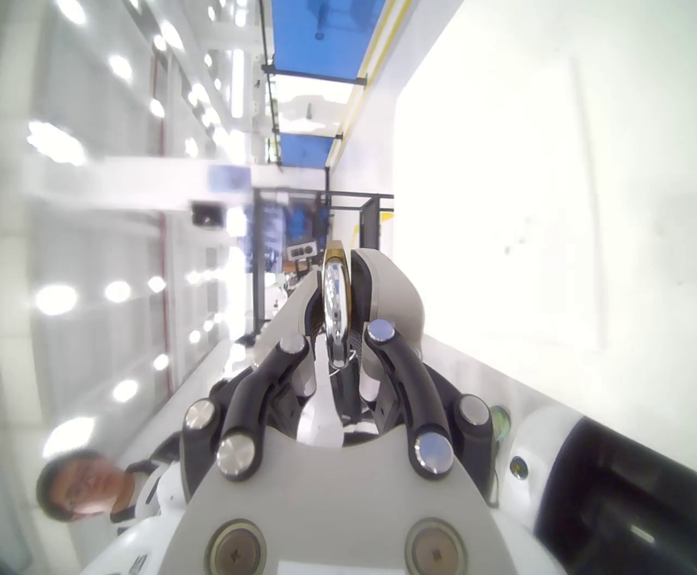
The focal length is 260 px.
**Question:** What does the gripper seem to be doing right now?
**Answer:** It seems to be gripping a shiny metallic object between its fingers.

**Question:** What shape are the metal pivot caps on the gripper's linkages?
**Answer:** They are round.

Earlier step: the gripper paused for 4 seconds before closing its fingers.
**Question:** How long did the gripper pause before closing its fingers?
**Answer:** It paused for 4 seconds.

**Question:** is the camera less than 0.1 feet away from the point @ x=334, y=294
**Answer:** nope

**Question:** The spot at pixel x=384, y=448 and the spot at pixel x=562, y=150: which is further from the camera?
**Answer:** the spot at pixel x=562, y=150

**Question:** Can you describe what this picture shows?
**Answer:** A robot gripper holds a shiny metallic object in a bright indoor space, with a large white surface on one side and a person in the lower left corner.

